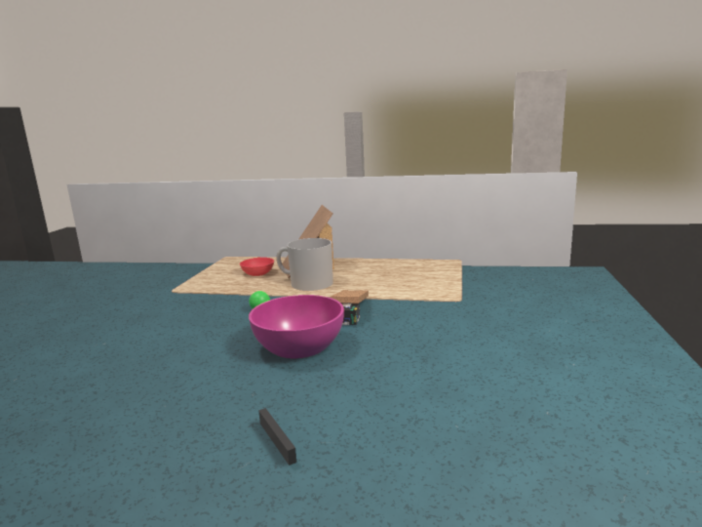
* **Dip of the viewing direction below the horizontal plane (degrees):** 17
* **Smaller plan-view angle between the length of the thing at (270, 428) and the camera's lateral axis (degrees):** 60
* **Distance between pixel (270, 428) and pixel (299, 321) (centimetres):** 30.4
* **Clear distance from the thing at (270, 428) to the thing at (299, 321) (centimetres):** 13.7
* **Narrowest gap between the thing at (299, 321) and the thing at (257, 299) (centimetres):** 9.0
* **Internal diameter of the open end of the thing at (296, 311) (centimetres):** 14.2
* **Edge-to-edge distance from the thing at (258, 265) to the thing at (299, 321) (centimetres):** 29.5
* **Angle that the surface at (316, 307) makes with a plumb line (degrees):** 16
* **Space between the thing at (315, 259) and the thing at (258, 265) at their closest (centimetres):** 4.2
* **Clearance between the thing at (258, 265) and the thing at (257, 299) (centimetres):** 17.4
